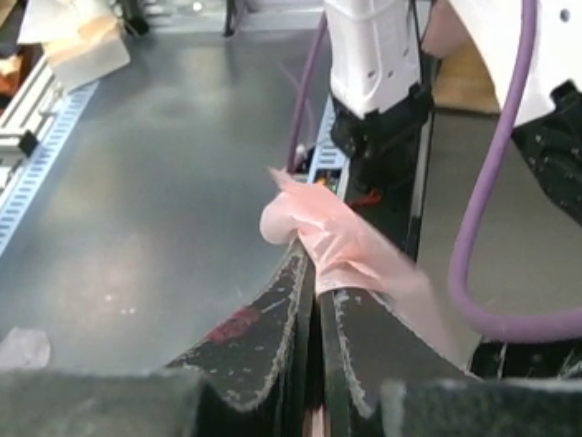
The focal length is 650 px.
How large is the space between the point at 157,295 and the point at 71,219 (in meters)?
0.167

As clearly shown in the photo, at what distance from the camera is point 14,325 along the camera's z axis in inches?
27.40

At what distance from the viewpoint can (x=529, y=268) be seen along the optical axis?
0.594 meters

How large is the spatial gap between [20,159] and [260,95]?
1.035 ft

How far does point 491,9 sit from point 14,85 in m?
1.921

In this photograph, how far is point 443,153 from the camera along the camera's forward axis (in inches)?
27.48

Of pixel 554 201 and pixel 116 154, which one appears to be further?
pixel 116 154

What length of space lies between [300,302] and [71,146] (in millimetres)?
794

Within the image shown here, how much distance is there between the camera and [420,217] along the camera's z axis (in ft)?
2.158

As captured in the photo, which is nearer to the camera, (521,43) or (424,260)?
(521,43)

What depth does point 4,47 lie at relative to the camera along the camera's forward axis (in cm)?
221.7

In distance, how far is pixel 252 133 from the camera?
2.562 feet

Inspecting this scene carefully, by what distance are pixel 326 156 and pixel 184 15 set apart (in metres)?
0.381

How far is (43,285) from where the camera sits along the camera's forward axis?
71.8 cm

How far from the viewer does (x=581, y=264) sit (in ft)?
1.915

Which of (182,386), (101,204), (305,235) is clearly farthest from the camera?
(101,204)

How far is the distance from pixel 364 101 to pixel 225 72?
14.53 inches

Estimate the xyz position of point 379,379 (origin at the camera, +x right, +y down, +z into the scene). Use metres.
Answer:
(0.010, 0.018, 0.075)

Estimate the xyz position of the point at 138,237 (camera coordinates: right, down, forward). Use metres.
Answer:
(-0.166, 0.020, 0.726)

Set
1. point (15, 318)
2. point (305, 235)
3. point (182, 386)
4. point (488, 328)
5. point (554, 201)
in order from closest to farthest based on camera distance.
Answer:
point (182, 386) → point (305, 235) → point (488, 328) → point (554, 201) → point (15, 318)

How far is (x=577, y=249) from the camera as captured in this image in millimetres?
592

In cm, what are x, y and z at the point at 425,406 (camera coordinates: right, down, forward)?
(0.7, 0.9, 3.3)

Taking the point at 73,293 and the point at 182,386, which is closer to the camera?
the point at 182,386
